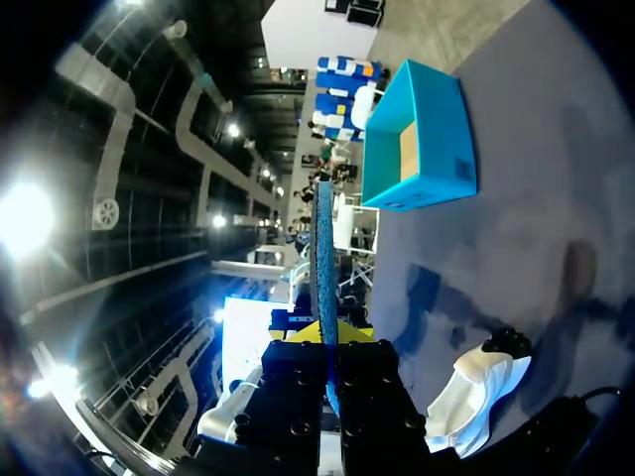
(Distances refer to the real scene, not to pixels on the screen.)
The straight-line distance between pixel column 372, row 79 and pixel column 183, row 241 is 5.81 m.
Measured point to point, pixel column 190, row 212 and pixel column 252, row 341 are 4.78 m apart.
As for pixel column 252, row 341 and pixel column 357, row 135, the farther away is pixel column 357, row 135.
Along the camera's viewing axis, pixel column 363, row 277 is 2.92 m out.
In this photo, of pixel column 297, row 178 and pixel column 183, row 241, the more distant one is pixel column 297, row 178.
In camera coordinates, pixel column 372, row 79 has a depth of 2.72 m.
